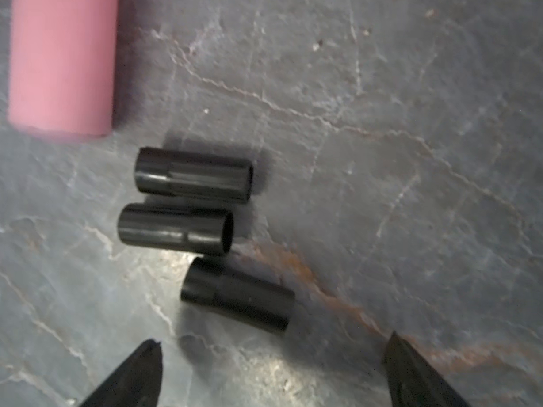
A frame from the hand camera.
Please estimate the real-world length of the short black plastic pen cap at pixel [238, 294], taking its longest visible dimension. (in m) 0.034 m.
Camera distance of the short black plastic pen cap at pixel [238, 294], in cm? 9.0 cm.
